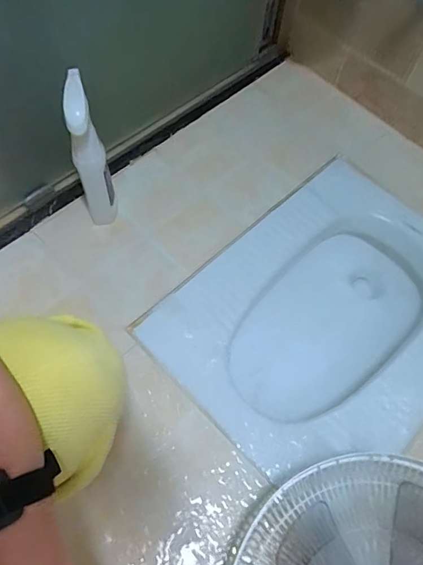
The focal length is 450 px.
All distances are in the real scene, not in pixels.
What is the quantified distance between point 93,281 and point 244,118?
496mm

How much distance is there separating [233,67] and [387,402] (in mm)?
809

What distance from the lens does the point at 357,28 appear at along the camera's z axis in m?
0.959

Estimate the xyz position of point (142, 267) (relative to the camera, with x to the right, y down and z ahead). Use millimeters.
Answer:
(-124, -27, 810)

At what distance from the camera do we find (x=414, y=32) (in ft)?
2.860

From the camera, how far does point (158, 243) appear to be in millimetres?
838

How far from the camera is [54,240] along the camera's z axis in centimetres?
82.3

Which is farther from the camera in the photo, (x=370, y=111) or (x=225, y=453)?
(x=370, y=111)

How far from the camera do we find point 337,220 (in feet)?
2.944

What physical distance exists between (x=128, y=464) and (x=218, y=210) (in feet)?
1.583

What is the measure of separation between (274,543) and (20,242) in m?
0.645

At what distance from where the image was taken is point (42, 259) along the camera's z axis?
808 mm

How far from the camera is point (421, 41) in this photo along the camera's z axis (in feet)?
2.855

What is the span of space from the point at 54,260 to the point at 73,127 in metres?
0.259

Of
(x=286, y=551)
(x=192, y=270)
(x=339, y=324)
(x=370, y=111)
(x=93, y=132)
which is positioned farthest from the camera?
(x=370, y=111)

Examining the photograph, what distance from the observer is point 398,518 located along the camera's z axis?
1.992ft

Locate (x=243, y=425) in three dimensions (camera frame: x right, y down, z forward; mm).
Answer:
(50, 224, 696)

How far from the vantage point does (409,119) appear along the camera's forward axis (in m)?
1.003

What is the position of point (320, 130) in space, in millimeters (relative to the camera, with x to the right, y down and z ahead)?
(243, -338, 993)

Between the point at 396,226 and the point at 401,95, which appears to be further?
the point at 401,95

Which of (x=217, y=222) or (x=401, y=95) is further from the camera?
(x=401, y=95)

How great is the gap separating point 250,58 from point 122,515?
39.16 inches

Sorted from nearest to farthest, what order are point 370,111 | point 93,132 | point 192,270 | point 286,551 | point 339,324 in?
point 286,551, point 93,132, point 192,270, point 339,324, point 370,111
